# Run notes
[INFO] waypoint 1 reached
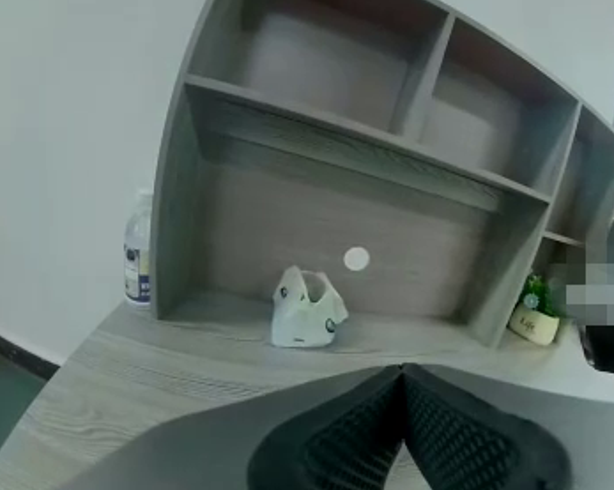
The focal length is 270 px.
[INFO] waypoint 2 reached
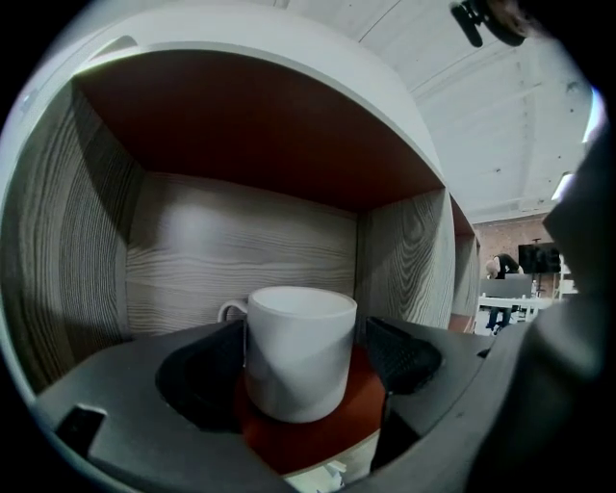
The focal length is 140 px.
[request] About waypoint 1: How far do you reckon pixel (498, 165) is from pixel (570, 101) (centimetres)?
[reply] 20.6
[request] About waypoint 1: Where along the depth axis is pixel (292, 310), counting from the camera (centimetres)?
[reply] 40.2
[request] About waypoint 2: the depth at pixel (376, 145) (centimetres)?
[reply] 8.2
